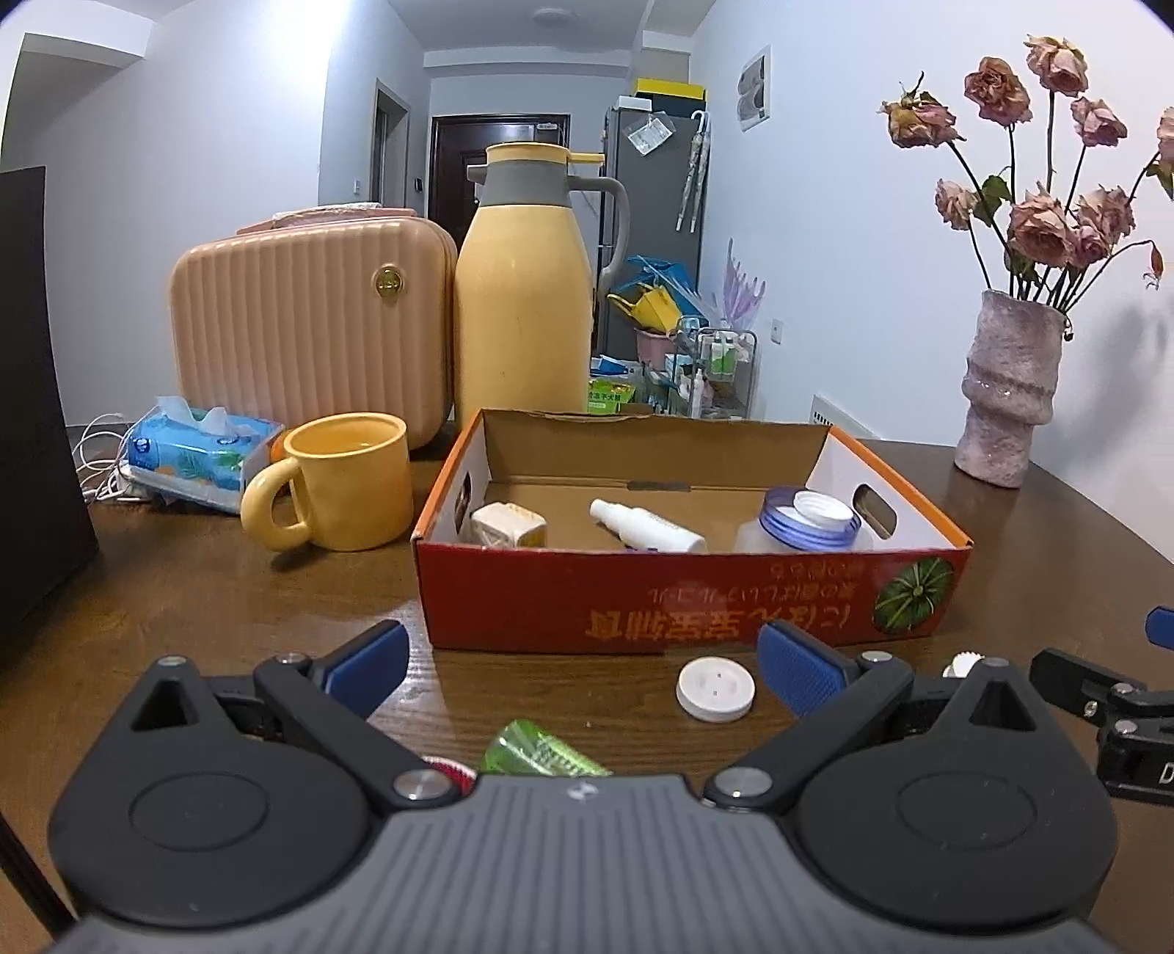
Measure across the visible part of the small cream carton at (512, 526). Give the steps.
True size ≈ 4.7 cm
Opposite edges: (472, 523), (546, 529)
Size in pixels = √((546 − 472)² + (529 − 523)²) = 74 px
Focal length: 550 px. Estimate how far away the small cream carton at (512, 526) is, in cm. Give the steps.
Distance = focal length × true size ÷ size in pixels = 550 × 4.7 ÷ 74 = 34.9 cm
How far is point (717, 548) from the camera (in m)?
0.407
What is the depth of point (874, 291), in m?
1.204
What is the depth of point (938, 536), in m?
0.309
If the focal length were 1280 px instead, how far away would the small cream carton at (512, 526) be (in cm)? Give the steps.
Distance = focal length × true size ÷ size in pixels = 1280 × 4.7 ÷ 74 = 81.3 cm
